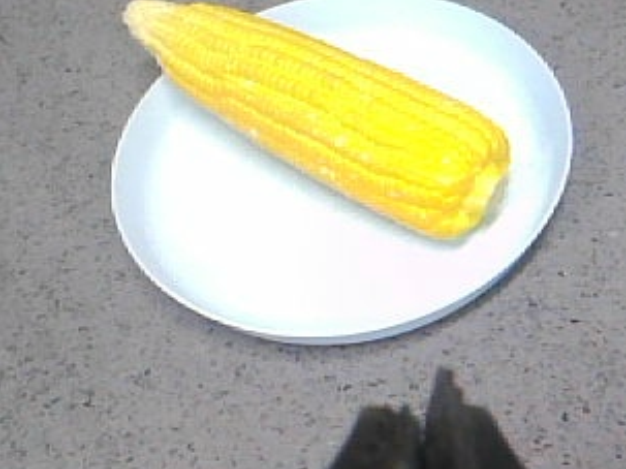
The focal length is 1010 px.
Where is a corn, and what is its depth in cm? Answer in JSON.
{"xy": [391, 141], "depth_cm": 36.3}
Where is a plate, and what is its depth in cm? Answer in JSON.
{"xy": [244, 238], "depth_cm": 39.8}
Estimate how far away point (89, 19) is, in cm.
50.1
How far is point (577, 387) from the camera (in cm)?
34.8
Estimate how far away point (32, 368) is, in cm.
37.6
